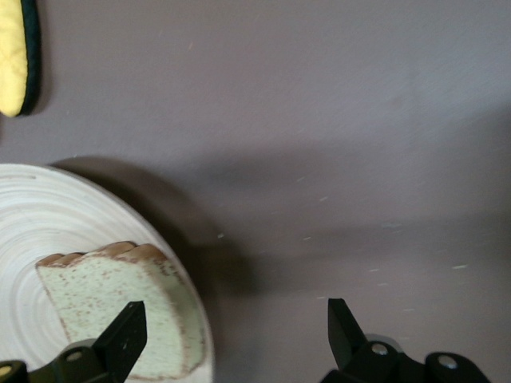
Is the yellow quilted oven mitt leftwards compared to the claw?
Answer: Yes.
Is the round pale wooden plate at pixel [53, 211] leftwards compared to the claw?
Answer: Yes.
Gripper-frame vertical error to the yellow quilted oven mitt? I need it in centimeters. Leave out the unit. Use signs: + is down.
Answer: -17.5
In the approach direction, what's the distance between the fingertips and the yellow quilted oven mitt? I need it in centimeters. Leave out the unit.
Answer: 10.4
What's the z-distance of the round pale wooden plate from the camera? I need it in centimeters. Leave out the unit.
Answer: 25.4
